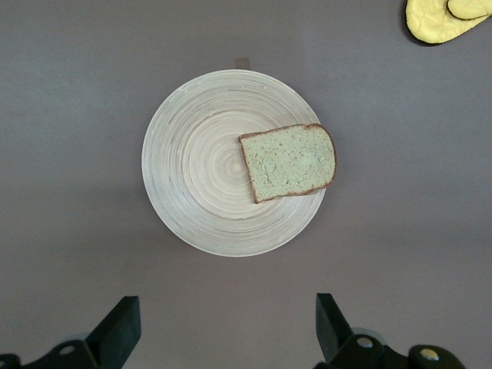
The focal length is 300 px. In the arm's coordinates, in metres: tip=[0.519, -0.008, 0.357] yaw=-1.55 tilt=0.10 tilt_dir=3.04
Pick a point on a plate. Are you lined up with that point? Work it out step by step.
Plate: at (194, 167)
Where the gripper would land: (244, 184)
Offset right in the picture ≈ -0.086 m
Offset up in the picture ≈ 0.033 m
Picture right, in the arm's axes = (cos(yaw), sin(yaw)) = (cos(-1.55), sin(-1.55)) = (0.021, -1.000)
Picture up, in the arm's axes = (-sin(yaw), cos(yaw)) = (1.000, 0.021)
Move = offset right · picture right + offset up · picture up = -0.086 · (0.021, -1.000) + 0.033 · (1.000, 0.021) = (0.031, 0.087) m
Goal = tip + move = (0.519, -0.008) + (0.031, 0.087) = (0.550, 0.079) m
Distance to move = √(0.031² + 0.087²) = 0.092 m
Lined up (within 0.02 m)? 0.092 ≥ 0.02, so no
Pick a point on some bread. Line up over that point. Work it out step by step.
Bread: at (290, 161)
Where the gripper would land: (244, 184)
Offset right in the picture ≈ 0.075 m
Offset up in the picture ≈ 0.041 m
Picture right, in the arm's axes = (cos(yaw), sin(yaw)) = (cos(-1.55), sin(-1.55)) = (0.021, -1.000)
Picture up, in the arm's axes = (-sin(yaw), cos(yaw)) = (1.000, 0.021)
Move = offset right · picture right + offset up · picture up = 0.075 · (0.021, -1.000) + 0.041 · (1.000, 0.021) = (0.043, -0.074) m
Goal = tip + move = (0.519, -0.008) + (0.043, -0.074) = (0.562, -0.082) m
Distance to move = √(0.043² + (-0.074)²) = 0.086 m
Lined up before the move (within 0.02 m)? 0.086 ≥ 0.02, so no
